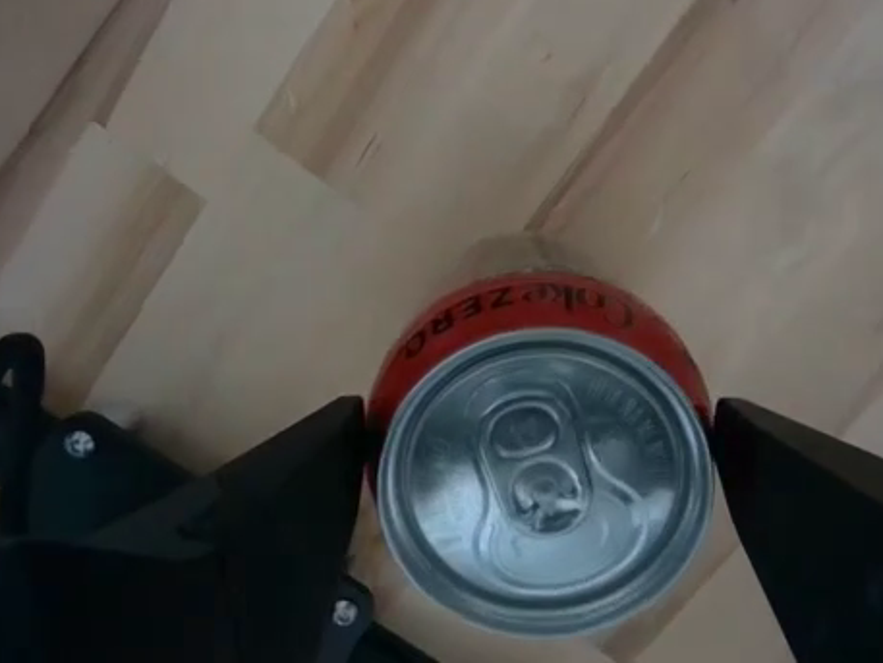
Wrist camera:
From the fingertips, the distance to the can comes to 11 mm.
